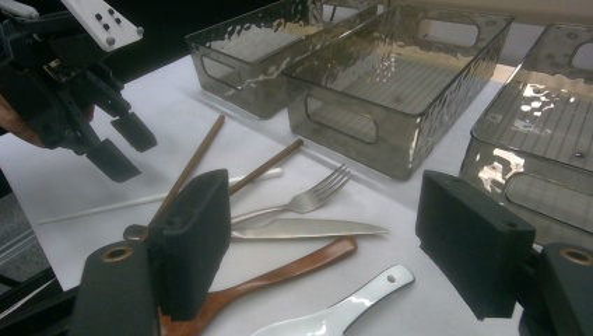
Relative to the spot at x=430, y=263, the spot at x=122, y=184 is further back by 10.1 cm.
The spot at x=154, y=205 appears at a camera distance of 30.3 cm.
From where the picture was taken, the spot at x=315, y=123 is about 32.4 cm away.
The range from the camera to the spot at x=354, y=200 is 28.1 cm.
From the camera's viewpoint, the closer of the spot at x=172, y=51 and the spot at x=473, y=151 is the spot at x=473, y=151.
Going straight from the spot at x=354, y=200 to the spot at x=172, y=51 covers 58.1 cm.
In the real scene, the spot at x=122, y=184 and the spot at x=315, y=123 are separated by 21.9 cm, point to point.
